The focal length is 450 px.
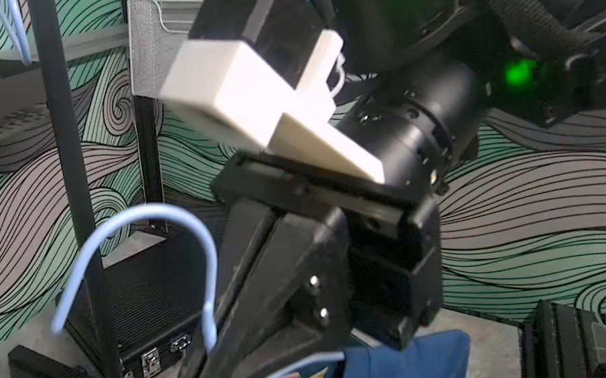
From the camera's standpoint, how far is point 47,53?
351mm

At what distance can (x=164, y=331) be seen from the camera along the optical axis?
1.979 feet

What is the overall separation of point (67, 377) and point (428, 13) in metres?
0.579

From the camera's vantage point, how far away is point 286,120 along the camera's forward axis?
0.158 metres

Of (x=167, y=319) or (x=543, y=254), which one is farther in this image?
(x=543, y=254)

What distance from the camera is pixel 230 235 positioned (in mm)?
200

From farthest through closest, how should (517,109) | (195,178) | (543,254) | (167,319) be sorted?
(195,178)
(543,254)
(167,319)
(517,109)

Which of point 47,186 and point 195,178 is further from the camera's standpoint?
point 195,178

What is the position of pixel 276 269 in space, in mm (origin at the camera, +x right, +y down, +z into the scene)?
(-12, 31, 181)

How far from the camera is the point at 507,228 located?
31.65 inches

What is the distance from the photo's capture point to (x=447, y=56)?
0.242 metres

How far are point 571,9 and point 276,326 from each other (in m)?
0.190

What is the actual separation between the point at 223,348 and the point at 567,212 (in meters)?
0.725

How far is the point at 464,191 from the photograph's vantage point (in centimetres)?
80.3

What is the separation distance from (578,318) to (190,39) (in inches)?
31.74

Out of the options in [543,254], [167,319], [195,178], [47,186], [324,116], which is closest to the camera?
[324,116]

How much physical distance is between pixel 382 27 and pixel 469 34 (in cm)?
4.7

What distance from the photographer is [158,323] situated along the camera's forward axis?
0.617 meters

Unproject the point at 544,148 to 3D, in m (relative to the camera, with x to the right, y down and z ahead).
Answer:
(0.330, -0.049, 0.752)

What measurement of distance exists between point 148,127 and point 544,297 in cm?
77.6

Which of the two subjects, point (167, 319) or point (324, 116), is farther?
point (167, 319)

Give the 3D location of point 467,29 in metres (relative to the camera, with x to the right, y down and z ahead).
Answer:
(0.072, -0.068, 0.239)

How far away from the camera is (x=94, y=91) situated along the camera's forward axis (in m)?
0.798
